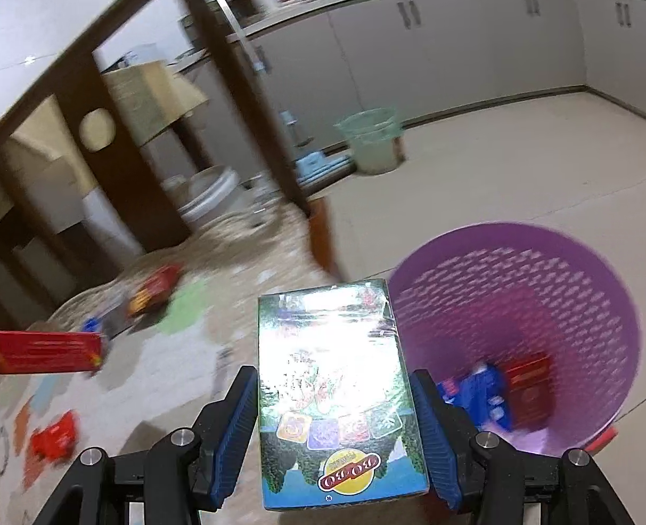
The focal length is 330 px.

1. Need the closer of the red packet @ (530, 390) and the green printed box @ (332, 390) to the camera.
the green printed box
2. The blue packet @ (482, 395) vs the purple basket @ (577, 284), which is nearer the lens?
the purple basket
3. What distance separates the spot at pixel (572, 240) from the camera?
222mm
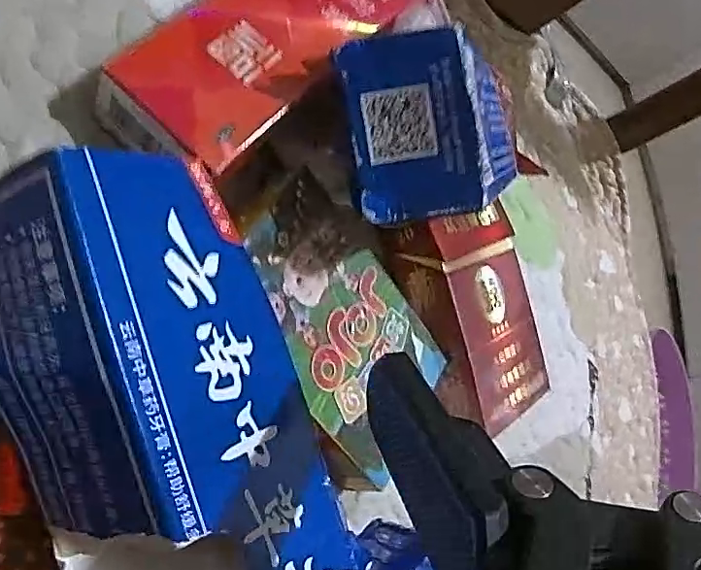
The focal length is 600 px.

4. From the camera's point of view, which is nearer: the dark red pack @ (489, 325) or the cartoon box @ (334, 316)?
the cartoon box
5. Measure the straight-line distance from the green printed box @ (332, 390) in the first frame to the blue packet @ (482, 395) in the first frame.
313mm
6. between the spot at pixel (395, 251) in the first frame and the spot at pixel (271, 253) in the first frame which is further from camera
the spot at pixel (395, 251) in the first frame
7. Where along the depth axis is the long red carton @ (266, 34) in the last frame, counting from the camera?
149mm
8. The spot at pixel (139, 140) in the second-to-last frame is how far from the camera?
321mm
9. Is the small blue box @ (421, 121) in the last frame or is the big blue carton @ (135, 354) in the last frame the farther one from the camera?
the small blue box
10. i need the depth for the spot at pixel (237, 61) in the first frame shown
263mm
